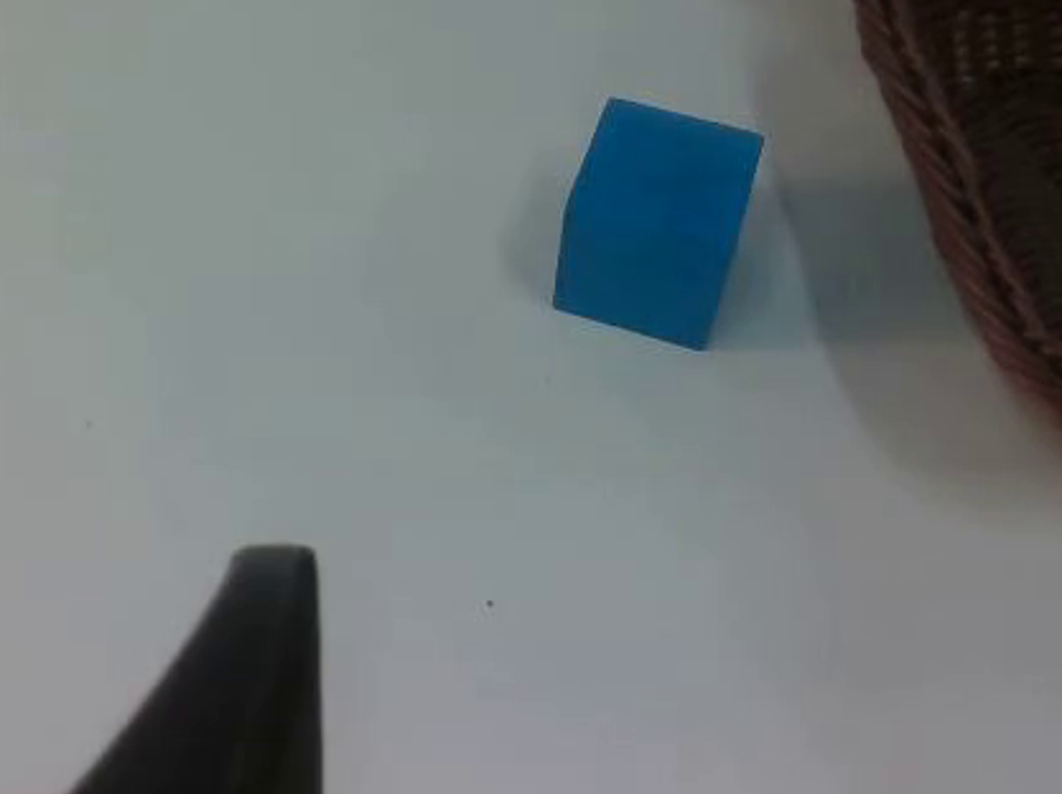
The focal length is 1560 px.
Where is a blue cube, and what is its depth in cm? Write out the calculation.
Pixel: (665, 179)
Edge pixels: (624, 327), (680, 116)
Span in the image = √((680 − 624)² + (327 − 116)²) = 218 px
Actual span ≈ 6.7 cm
Depth = focal length × actual span / span in the image = 1560 × 6.7 / 218 = 47.9 cm
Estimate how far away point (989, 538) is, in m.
0.439
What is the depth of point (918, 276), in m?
0.498
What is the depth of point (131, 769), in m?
0.084
